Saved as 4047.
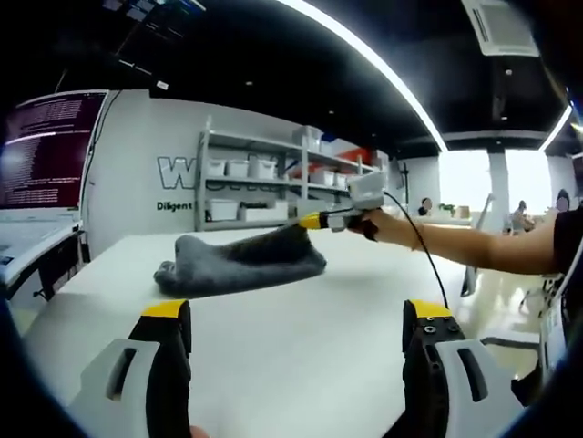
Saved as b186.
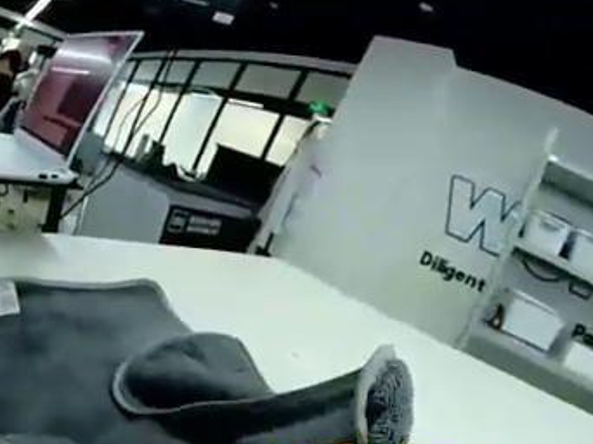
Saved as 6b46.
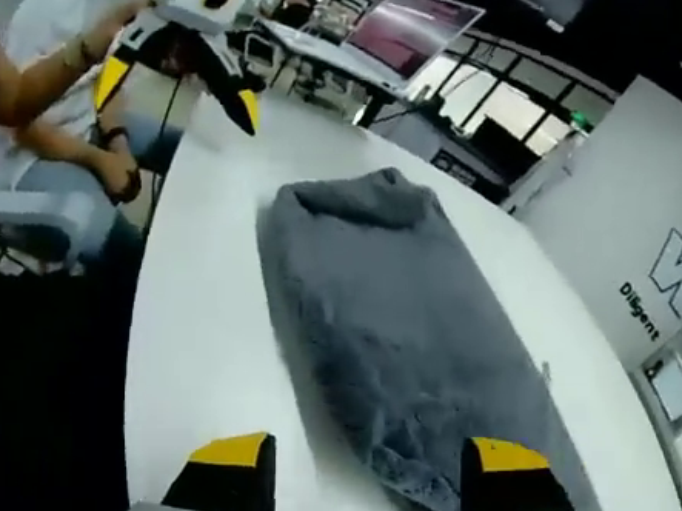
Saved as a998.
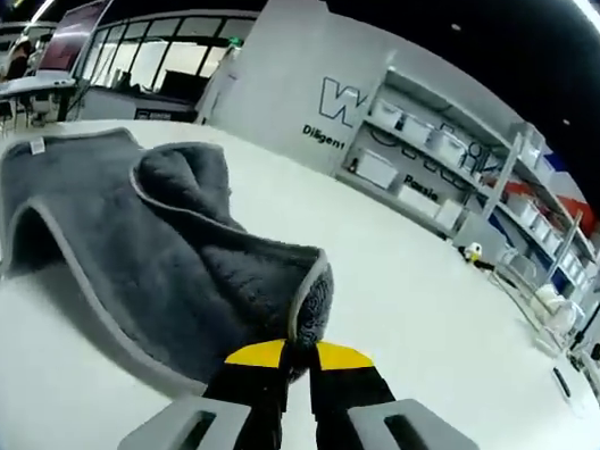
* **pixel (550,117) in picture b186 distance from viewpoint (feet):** 8
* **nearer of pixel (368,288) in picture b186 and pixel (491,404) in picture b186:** pixel (491,404) in picture b186
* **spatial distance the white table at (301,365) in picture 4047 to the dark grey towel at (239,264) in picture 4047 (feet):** 1
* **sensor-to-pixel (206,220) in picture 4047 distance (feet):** 8
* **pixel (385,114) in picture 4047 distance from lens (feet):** 11
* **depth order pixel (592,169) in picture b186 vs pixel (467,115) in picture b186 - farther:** pixel (467,115) in picture b186
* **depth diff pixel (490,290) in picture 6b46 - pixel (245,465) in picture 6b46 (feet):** 1
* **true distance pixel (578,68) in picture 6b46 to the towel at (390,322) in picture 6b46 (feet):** 15
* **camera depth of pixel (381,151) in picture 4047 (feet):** 18
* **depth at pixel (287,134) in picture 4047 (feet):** 12
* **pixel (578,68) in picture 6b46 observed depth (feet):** 9
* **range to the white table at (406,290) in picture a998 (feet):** 1
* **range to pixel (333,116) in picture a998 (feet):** 8
